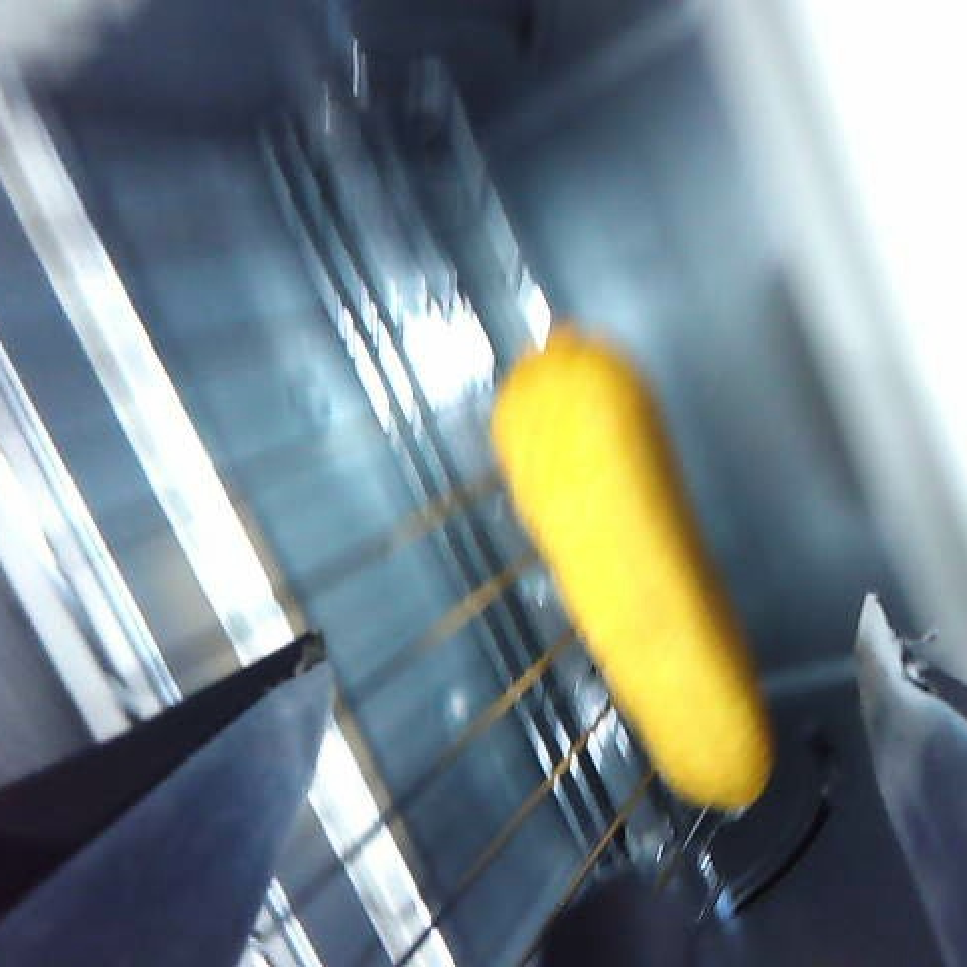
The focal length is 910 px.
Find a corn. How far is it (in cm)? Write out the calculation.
Position in the image: (627, 565)
Edge pixels: (562, 602), (701, 549)
Span in pixels = √((701 - 562)² + (602 - 549)²) = 149 px
Physical span ≈ 3.7 cm
Distance from the camera = focal length × physical span / span in pixels = 910 × 3.7 / 149 = 22.6 cm
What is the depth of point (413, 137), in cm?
30.4
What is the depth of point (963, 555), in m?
0.149
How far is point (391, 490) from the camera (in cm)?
28.5
